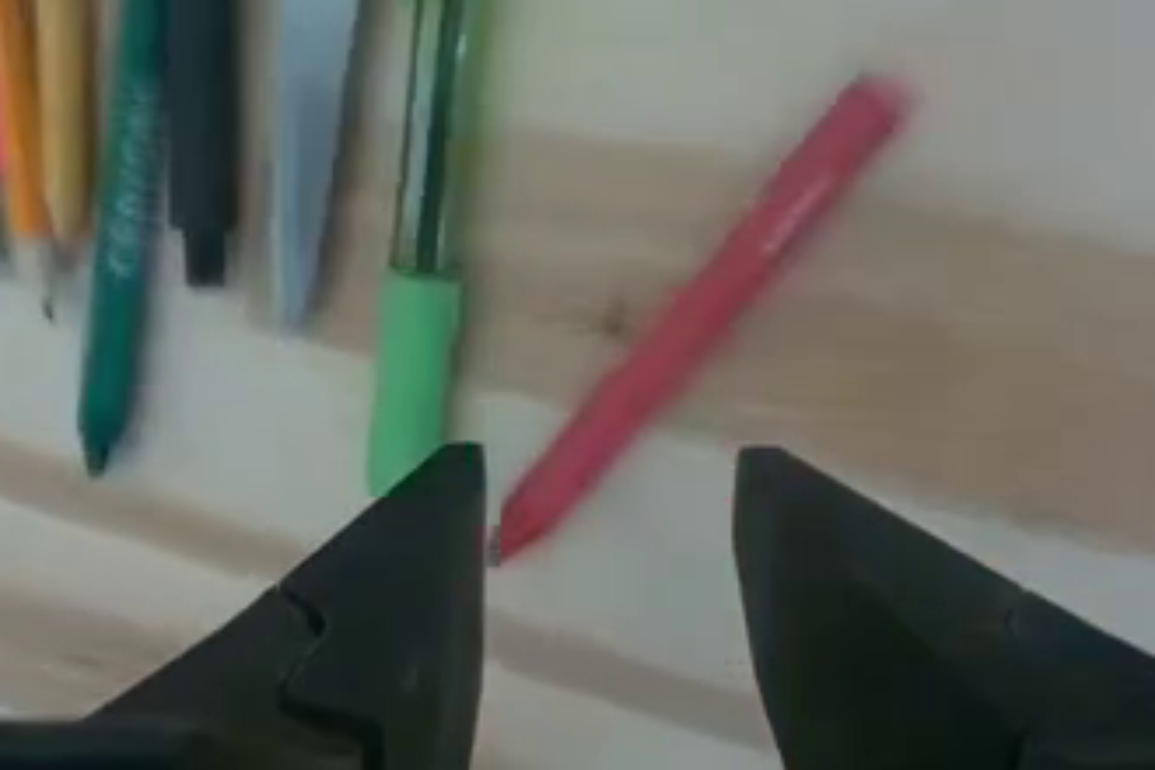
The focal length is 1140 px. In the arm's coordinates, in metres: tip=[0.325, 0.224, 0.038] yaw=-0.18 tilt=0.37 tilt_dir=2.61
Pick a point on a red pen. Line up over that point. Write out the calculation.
Red pen: pixel (694, 313)
Going straight down, the gripper lands at: (705, 352)
Offset right in the image ≈ -0.001 m
Offset up in the image ≈ 0.006 m
Image right, in the arm's axes = (cos(yaw), sin(yaw)) = (cos(-0.18), sin(-0.18)) = (0.984, -0.179)
Image up, in the arm's axes = (-sin(yaw), cos(yaw)) = (0.179, 0.984)
Move = offset right · image right + offset up · image up = -0.001 · (0.984, -0.179) + 0.006 · (0.179, 0.984) = (0.000, 0.006) m
New position = tip + move = (0.325, 0.224) + (0.000, 0.006) = (0.325, 0.230) m
Distance to move = √(0.000² + 0.006²) = 0.006 m
Lined up already (within 0.02 m)? 0.006 < 0.02, so yes
